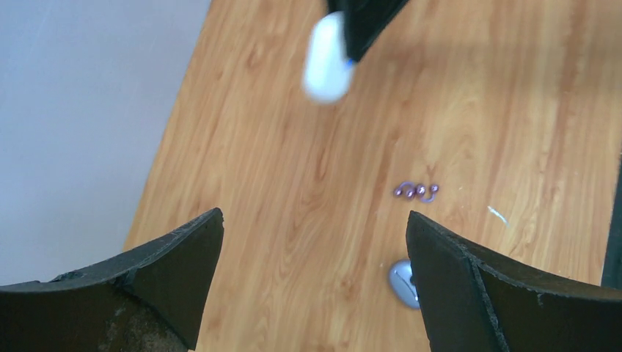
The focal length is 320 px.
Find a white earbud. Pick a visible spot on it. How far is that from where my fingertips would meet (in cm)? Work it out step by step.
Where the fingertips would meet: pixel (313, 216), depth ≈ 14.9 cm
White earbud: pixel (329, 66), depth ≈ 23.6 cm
Forward = object depth - fingertip depth = 23.6 - 14.9 = 8.7 cm
Right of the fingertips ≈ 1.1 cm
Down from the fingertips ≈ -10.1 cm
Distance = sqrt(forward^2 + right^2 + down^2) = sqrt(8.7^2 + 1.1^2 + (-10.1)^2) = 13.4 cm
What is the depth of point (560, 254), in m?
0.367
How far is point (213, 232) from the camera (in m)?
0.134
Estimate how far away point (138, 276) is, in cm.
7.8
